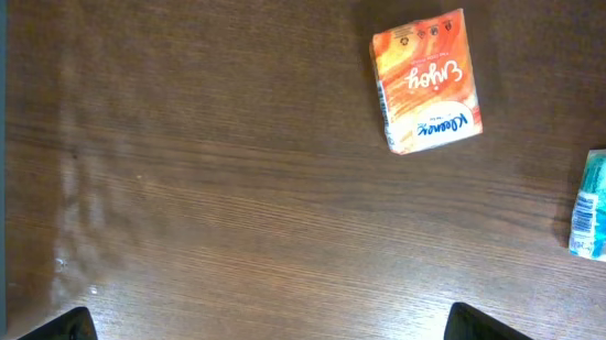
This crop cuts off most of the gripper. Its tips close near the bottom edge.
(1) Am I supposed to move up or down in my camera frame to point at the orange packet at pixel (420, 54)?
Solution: up
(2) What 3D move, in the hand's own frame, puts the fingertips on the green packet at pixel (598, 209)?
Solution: right by 0.218 metres, down by 0.038 metres, forward by 0.140 metres
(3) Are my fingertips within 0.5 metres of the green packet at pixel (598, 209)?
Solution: yes
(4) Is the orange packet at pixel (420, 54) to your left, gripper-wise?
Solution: no
